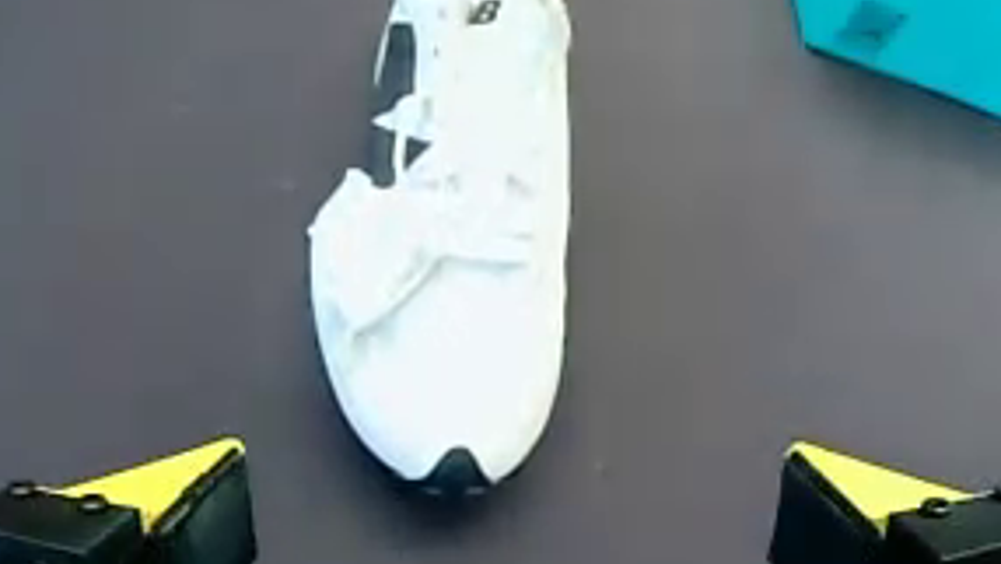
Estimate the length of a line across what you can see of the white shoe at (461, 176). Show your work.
Actual size ≈ 9.2 cm
Endpoints: (344, 176), (568, 176)
Apparent size = 568 − 344 = 224 px
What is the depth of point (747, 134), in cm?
44.4
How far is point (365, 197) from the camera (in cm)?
29.2
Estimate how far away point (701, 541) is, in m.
0.300
